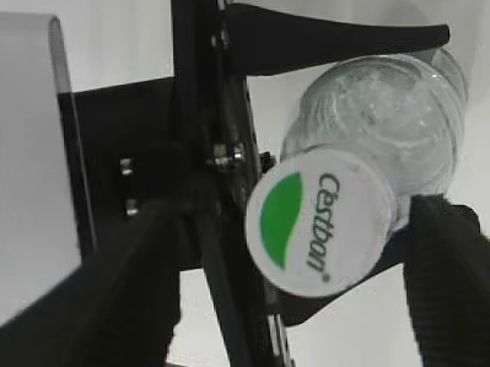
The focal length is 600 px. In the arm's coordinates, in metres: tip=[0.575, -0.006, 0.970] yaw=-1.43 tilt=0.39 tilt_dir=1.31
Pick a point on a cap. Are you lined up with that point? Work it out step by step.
Cap: pixel (316, 225)
Where the gripper would land: (318, 209)
Offset right in the image ≈ 0.001 m
Offset up in the image ≈ -0.003 m
Image right, in the arm's axes = (cos(yaw), sin(yaw)) = (cos(-1.43), sin(-1.43)) = (0.140, -0.990)
Image up, in the arm's axes = (-sin(yaw), cos(yaw)) = (0.990, 0.140)
Move = offset right × image right + offset up × image up = 0.001 × (0.140, -0.990) + (-0.003) × (0.990, 0.140) = (-0.003, -0.001) m
Goal = tip + move = (0.575, -0.006) + (-0.003, -0.001) = (0.572, -0.007) m
Length of the move = √((-0.003)² + (-0.001)²) = 0.003 m
Lined up (within 0.02 m)? 0.003 < 0.02, so yes
